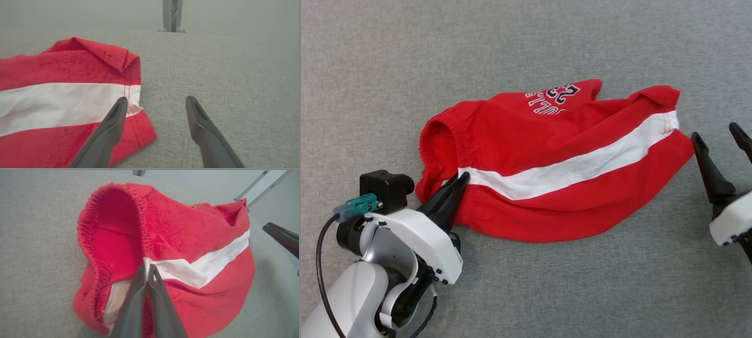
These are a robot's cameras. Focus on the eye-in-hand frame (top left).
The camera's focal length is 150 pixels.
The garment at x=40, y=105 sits 11.9 centimetres from the camera.
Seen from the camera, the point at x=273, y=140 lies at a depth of 13.0 centimetres.
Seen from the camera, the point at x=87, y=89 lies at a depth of 13.6 centimetres.
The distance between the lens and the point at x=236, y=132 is 13.7 centimetres.
